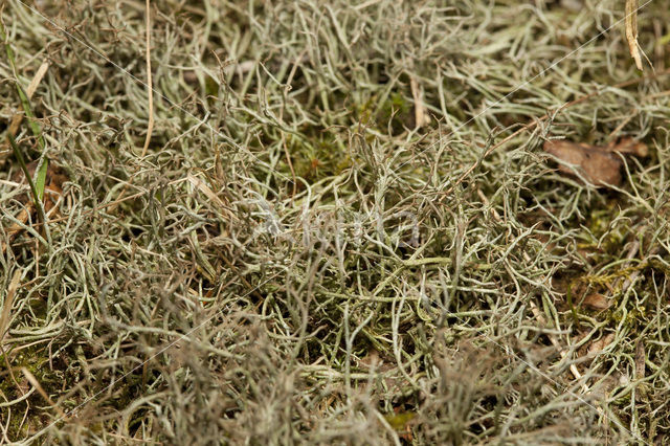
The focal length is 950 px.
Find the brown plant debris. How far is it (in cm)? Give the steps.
Location: (594, 159)
Edge pixels: (544, 150), (646, 155)
Apparent span = sqrt((646 - 544)**2 + (155 - 150)**2) = 102 px
Physical span ~ 2.5 cm
Depth = focal length * physical span / apparent span = 950 * 2.5 / 102 = 23.3 cm
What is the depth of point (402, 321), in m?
0.207
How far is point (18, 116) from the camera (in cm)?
22.8
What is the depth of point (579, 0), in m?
0.266
